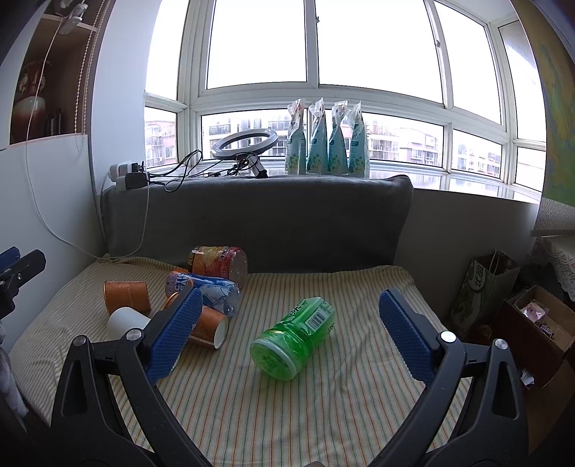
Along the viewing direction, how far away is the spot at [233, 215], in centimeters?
around 47.7 centimeters
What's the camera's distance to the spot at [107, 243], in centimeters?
around 51.9 centimeters
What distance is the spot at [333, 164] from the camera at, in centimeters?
around 62.7 centimeters
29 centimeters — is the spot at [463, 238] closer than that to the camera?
no
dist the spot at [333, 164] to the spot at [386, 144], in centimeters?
around 77.8 centimeters
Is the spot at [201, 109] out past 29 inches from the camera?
yes
